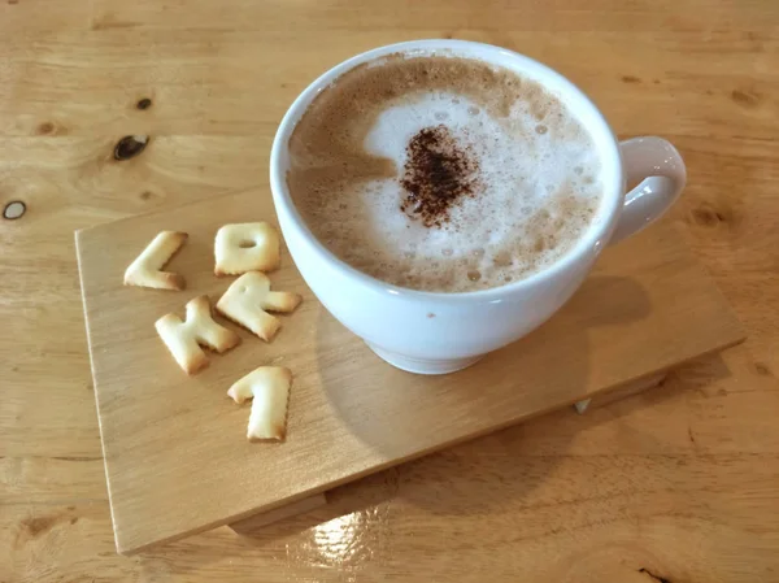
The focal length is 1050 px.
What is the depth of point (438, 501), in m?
0.335
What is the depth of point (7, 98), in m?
0.446
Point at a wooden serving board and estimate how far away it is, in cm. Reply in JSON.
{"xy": [342, 377], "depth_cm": 33.7}
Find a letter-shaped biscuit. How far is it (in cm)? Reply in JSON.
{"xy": [195, 335], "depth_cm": 34.2}
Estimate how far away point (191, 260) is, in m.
0.365
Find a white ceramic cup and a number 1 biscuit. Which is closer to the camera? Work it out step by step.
White ceramic cup: pixel (488, 309), depth ≈ 28.3 cm
Number 1 biscuit: pixel (265, 401), depth ≈ 32.6 cm
Compare the depths: 28.3 < 32.6
Closer to the camera: white ceramic cup
